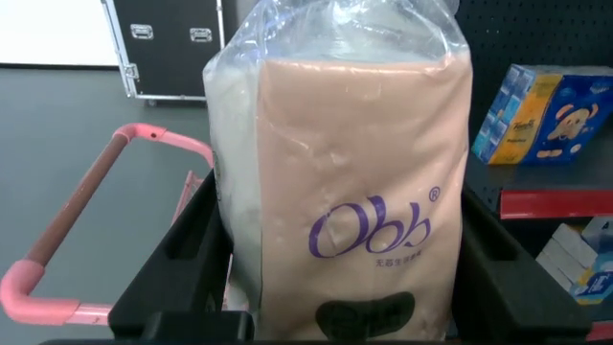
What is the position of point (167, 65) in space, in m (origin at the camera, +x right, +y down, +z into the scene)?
(-0.994, -0.793, 2.252)

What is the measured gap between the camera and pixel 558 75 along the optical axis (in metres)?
0.41

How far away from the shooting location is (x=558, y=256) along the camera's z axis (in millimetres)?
741

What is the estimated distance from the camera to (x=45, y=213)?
1595mm

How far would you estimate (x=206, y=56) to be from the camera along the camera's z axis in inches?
88.24

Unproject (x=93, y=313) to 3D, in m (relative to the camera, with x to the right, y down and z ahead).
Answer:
(-0.239, 0.154, 0.352)

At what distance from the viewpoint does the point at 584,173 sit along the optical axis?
1.629 ft

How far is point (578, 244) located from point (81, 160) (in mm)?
2358

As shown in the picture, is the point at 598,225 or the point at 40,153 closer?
the point at 598,225

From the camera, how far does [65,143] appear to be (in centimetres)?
206.1

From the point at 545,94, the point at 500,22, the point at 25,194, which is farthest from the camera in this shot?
the point at 25,194

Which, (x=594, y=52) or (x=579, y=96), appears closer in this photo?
(x=579, y=96)

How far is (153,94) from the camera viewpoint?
2.37m

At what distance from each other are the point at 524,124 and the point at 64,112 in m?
2.84

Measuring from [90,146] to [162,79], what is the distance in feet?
2.21

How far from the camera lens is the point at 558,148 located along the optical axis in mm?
494

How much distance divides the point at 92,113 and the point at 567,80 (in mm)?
2758

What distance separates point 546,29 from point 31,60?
3586mm

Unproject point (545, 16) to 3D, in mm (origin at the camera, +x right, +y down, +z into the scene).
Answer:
(478, -319, 629)

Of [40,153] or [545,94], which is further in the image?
[40,153]

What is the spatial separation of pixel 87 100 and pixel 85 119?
0.30 meters

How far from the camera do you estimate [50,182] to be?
5.807 feet

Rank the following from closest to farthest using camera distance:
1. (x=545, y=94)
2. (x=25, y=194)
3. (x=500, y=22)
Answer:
(x=545, y=94), (x=500, y=22), (x=25, y=194)
